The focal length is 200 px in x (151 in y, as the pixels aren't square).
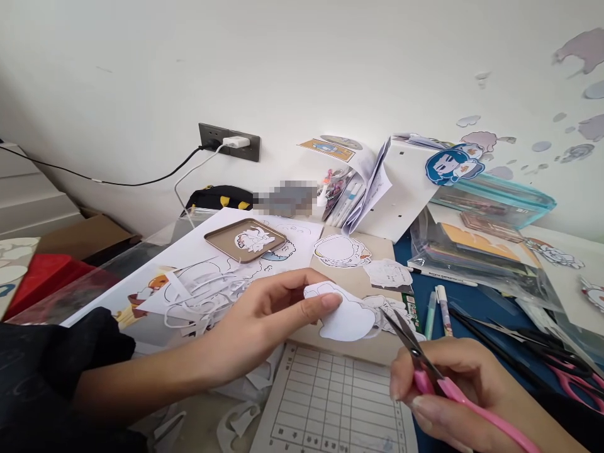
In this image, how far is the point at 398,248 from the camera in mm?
382

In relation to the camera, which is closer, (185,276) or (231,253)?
(185,276)

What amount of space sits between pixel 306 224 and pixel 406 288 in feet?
0.731

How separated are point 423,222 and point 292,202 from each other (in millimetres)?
264

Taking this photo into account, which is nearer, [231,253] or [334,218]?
[231,253]

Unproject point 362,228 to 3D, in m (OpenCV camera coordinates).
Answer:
(0.119, 0.004, 0.386)

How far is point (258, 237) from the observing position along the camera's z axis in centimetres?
35.3

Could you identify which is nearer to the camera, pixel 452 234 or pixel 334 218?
pixel 452 234

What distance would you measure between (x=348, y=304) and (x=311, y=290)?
0.104 feet

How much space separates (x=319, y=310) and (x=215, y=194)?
0.594m

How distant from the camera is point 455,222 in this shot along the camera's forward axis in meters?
0.350

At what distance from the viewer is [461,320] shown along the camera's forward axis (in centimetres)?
25.9

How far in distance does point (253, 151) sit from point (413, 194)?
436mm

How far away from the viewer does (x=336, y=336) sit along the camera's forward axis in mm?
140

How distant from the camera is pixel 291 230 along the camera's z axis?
1.243 feet

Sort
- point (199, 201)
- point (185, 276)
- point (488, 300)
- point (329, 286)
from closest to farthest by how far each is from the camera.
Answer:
point (329, 286)
point (185, 276)
point (488, 300)
point (199, 201)

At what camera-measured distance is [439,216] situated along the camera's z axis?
1.204 feet

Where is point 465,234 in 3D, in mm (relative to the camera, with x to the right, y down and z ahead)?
(277, 19, 320)

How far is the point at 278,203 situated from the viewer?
40.3 centimetres

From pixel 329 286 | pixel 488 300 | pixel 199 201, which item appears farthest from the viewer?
pixel 199 201

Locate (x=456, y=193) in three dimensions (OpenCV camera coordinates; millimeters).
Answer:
(314, -91, 385)

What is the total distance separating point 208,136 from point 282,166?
0.219 meters

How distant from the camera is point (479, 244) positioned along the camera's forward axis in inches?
11.95
